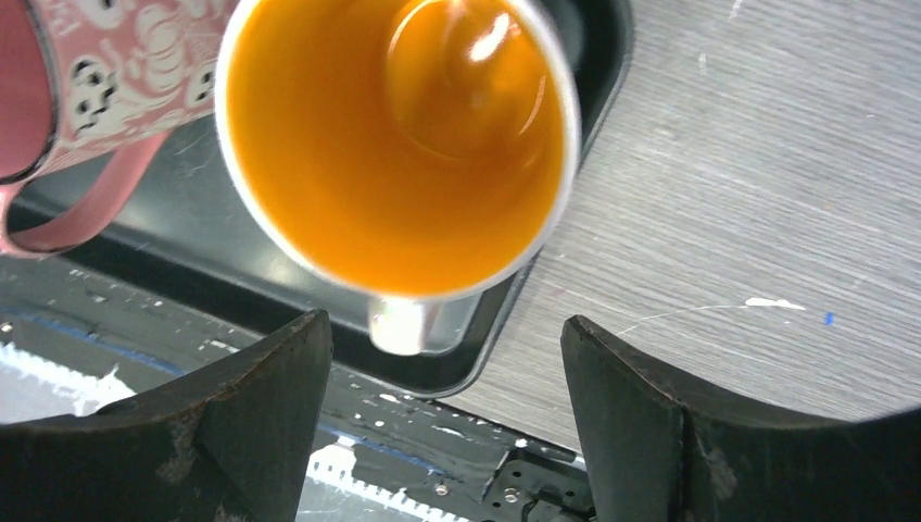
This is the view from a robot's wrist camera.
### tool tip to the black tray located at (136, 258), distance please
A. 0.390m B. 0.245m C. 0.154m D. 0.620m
B

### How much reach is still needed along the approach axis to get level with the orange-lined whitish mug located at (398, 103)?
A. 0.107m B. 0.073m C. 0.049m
A

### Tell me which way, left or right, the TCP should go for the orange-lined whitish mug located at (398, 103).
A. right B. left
B

